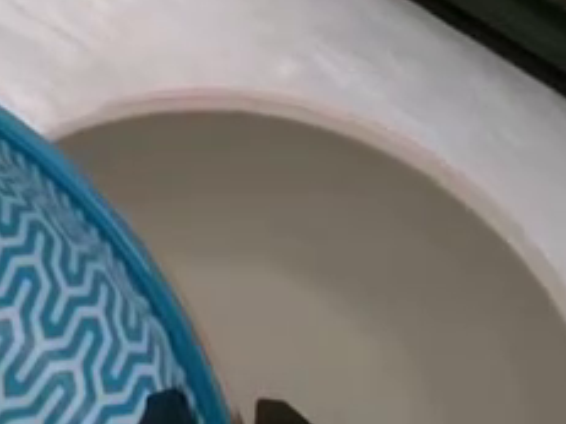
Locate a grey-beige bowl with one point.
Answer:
[383, 322]

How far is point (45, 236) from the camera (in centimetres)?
12.2

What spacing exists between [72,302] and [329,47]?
0.184 meters

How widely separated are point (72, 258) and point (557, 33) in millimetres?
211

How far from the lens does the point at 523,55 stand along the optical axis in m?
0.290

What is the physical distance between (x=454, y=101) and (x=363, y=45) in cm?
3.6

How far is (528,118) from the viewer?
28.7 centimetres

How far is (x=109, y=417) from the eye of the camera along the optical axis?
122 millimetres

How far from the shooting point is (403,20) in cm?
29.3

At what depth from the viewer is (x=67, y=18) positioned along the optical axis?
0.929ft

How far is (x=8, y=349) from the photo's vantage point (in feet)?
0.416

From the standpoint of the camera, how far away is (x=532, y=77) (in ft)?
0.956

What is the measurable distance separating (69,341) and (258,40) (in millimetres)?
181

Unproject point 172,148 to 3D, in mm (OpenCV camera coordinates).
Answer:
(-28, -16, 202)

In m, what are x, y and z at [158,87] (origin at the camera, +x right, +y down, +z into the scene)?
(-0.044, -0.043, 0.278)
